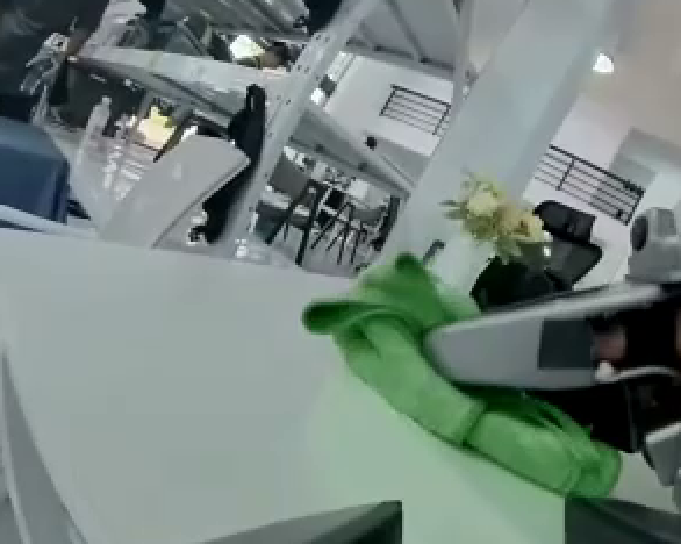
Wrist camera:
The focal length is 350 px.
Camera-to-pixel x=384, y=19 range? 1029mm
Along the viewing direction, how far away is pixel x=235, y=226? 636mm
i need the depth for pixel x=535, y=414 133mm
Tell me the distance from the viewpoint to pixel x=593, y=54. 826mm
Let me know the depth of pixel x=217, y=154. 629mm
Which is at a greater distance from the camera, pixel x=540, y=240 or pixel x=254, y=342? Pixel x=540, y=240
